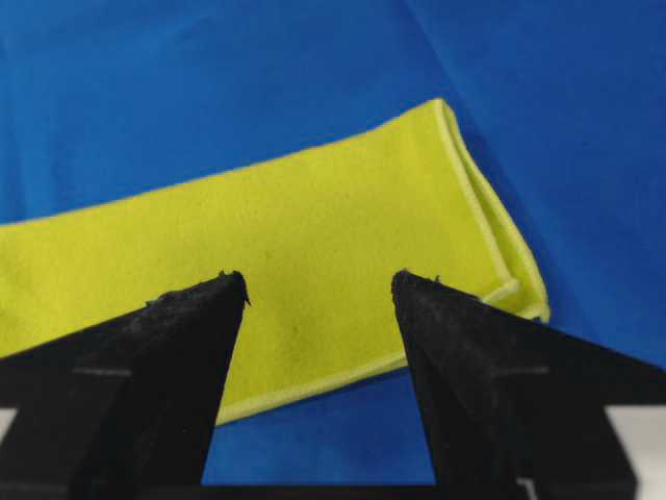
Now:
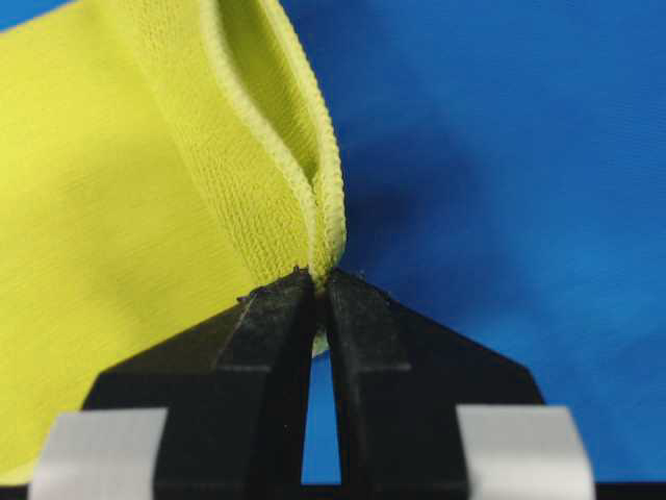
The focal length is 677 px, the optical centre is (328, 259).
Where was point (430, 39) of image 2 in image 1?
[519, 184]
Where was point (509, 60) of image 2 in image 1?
[569, 199]
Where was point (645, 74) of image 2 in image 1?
[657, 212]
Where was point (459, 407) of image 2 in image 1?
on the gripper
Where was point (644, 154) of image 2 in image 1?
[658, 256]
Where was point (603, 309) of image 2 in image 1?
[633, 344]
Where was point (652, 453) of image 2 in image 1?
out of view
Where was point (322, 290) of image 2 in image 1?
on the gripper
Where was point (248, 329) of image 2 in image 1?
on the gripper
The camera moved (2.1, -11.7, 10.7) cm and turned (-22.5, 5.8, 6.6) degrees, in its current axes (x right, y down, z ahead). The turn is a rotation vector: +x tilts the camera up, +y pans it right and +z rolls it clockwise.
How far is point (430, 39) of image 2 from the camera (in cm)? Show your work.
Match in image 1: (519, 184)
Lens distortion: small
With the camera's turn undone = (519, 184) rotated by (22.5, -5.8, -6.6) degrees = (440, -129)
Disparity in y = -129 − 39 = -168 px
Pixels from centre = -129 − 259 = -388 px
Depth = (focal length × move down − pixels from centre × move ahead) / disparity = (677 × (-11.7) − (-388) × 10.7) / (-168) = (-7920.9 − (-4151.6)) / (-168) = -3769.3 / (-168) = 22.4 cm
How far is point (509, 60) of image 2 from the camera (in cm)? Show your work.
Match in image 1: (569, 199)
Lens distortion: small
With the camera's turn undone = (569, 199) rotated by (22.5, -5.8, -6.6) degrees = (494, -115)
Disparity in y = -115 − 60 = -175 px
Pixels from centre = -115 − 259 = -374 px
Depth = (focal length × move down − pixels from centre × move ahead) / disparity = (677 × (-11.7) − (-374) × 10.7) / (-175) = (-7920.9 − (-4001.8)) / (-175) = -3919.1 / (-175) = 22.4 cm
